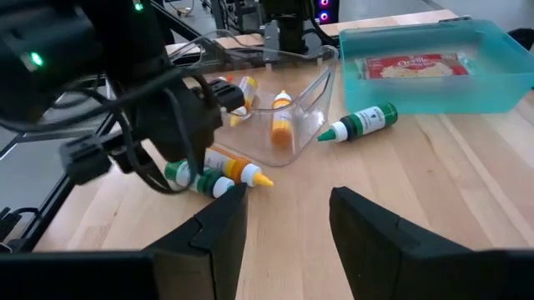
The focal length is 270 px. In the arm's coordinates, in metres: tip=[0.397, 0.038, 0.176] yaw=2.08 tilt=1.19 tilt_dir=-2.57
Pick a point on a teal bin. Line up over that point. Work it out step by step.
Teal bin: at (485, 92)
Spot straight below the gripper: below the image
Gap right in the image ≈ 0.273 m
Gap up in the image ≈ 0.260 m
Image right, in the arm's axes = (cos(yaw), sin(yaw)) = (cos(2.08), sin(2.08)) = (-0.487, 0.873)
Image up, in the arm's axes = (-sin(yaw), cos(yaw)) = (-0.873, -0.487)
Move = gap right * image right + gap up * image up = 0.273 * (-0.487, 0.873) + 0.260 * (-0.873, -0.487) = (-0.360, 0.112) m
Target = tip + move = (0.397, 0.038) + (-0.360, 0.112) = (0.037, 0.150) m
Length of the move = sqrt((-0.360)^2 + 0.112^2) = 0.377 m
Lined up before moving (within 0.02 m)? 0.377 >= 0.02, so no
